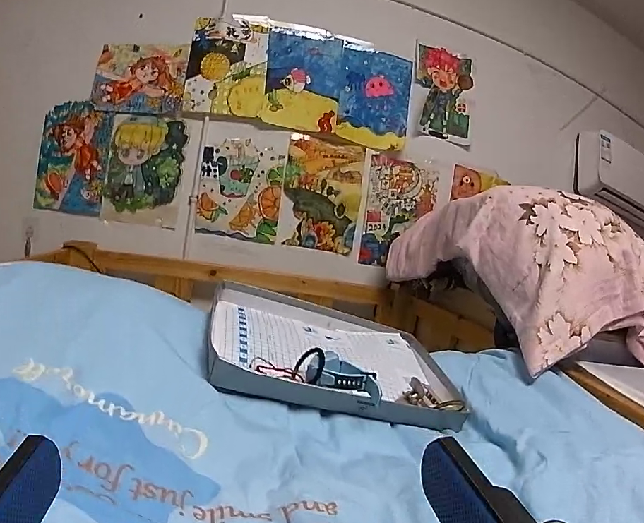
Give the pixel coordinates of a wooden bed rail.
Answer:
(282, 282)

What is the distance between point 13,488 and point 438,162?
154.3cm

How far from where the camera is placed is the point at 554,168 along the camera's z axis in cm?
159.6

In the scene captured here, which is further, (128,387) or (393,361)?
(393,361)

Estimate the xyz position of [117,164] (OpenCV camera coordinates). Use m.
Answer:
(-0.631, -0.324, 1.251)

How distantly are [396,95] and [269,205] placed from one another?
1.942 feet

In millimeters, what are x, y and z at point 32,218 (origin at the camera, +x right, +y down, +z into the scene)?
(-934, -170, 1201)

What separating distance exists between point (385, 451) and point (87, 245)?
3.762ft

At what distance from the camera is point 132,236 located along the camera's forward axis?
1284mm

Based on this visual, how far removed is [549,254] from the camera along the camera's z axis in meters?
0.74

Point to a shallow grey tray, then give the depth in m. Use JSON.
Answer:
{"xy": [248, 382], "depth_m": 0.456}

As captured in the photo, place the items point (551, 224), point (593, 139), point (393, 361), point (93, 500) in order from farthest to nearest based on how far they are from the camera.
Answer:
point (593, 139) > point (551, 224) > point (393, 361) > point (93, 500)

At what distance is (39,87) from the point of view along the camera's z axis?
3.809 feet

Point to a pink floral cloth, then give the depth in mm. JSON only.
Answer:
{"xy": [545, 262], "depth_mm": 740}

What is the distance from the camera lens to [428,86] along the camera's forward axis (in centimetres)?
144.5

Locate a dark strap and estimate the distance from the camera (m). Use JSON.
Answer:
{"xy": [344, 372], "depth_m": 0.514}

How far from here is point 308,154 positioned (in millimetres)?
1379

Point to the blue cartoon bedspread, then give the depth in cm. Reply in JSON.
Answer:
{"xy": [107, 425], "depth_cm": 31.2}

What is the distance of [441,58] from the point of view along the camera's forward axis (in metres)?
1.45

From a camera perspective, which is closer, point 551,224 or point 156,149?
point 551,224

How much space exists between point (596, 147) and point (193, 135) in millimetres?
1544

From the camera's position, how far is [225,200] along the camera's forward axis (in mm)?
1337
